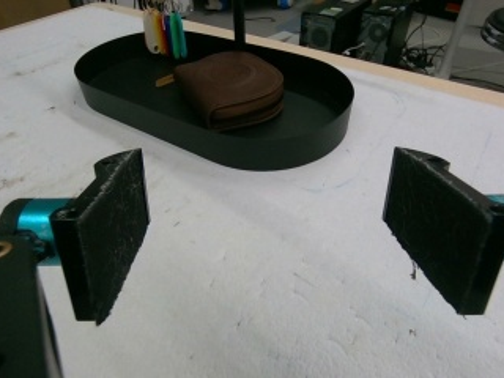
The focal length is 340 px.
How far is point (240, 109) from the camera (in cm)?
28.9
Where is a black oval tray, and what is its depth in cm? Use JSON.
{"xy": [120, 70], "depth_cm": 41.1}
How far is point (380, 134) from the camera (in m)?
0.291
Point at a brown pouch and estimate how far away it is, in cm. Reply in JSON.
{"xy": [230, 84], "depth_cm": 30.6}
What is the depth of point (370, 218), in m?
0.223
